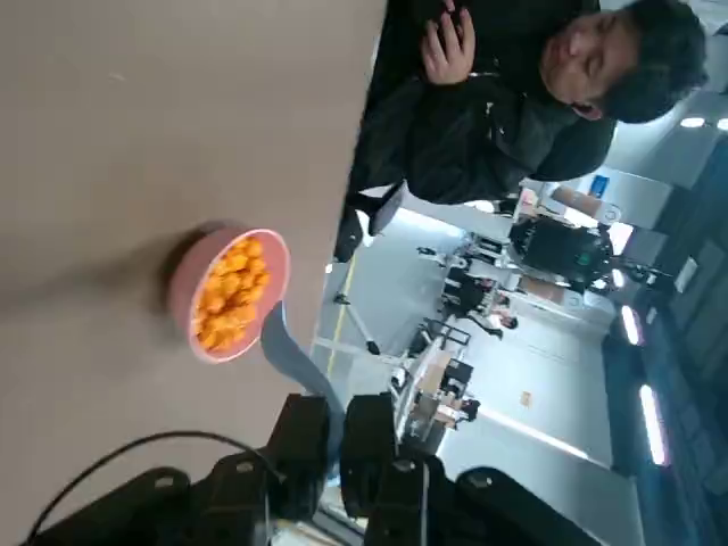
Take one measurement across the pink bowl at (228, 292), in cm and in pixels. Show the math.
Actual span ≈ 12.4 cm
Opposite edges: (191, 347), (259, 229)
Apparent span = √((259 - 191)² + (347 - 229)²) = 136 px
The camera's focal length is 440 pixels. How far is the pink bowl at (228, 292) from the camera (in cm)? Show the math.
Distance = focal length · actual span / apparent span = 440 · 12.4 / 136 = 40.1 cm
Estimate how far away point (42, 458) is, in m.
0.344
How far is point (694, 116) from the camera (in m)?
7.065
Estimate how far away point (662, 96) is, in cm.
77.4
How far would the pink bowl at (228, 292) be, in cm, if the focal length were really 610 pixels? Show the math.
Distance = focal length · actual span / apparent span = 610 · 12.4 / 136 = 55.6 cm
